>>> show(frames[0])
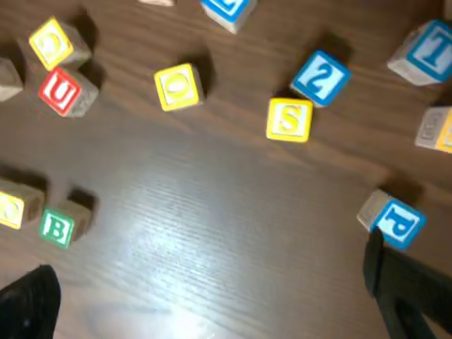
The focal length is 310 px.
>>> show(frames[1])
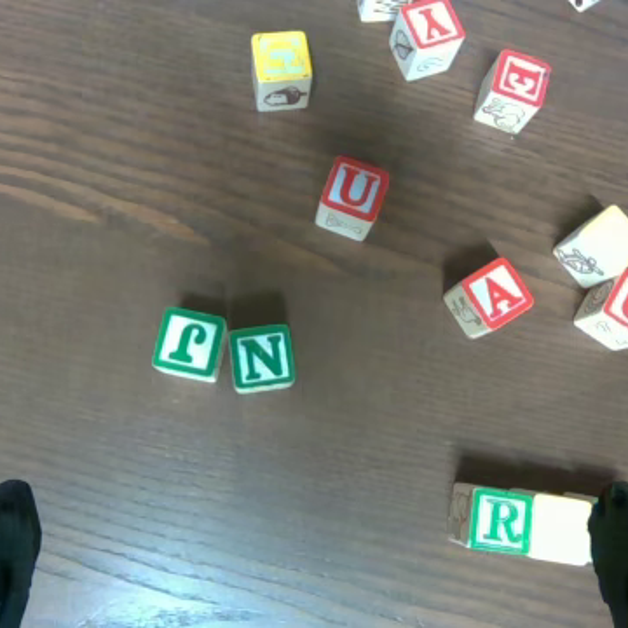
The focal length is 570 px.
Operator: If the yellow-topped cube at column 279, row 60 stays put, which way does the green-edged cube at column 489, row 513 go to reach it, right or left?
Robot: left
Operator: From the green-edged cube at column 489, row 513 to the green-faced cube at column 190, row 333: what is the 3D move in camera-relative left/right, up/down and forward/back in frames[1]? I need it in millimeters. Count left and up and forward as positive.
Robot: +142, +85, +4
